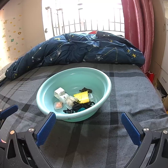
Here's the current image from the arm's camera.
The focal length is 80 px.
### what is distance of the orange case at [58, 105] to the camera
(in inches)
around 11.9 inches

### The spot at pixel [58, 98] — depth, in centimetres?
around 31.8 centimetres

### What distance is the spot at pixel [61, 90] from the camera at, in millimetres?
around 333 millimetres

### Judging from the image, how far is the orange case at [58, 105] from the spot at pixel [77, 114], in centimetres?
around 16.0 centimetres

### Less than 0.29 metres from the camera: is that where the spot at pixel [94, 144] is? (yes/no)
yes

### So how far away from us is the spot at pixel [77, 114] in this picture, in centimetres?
around 17.2 centimetres

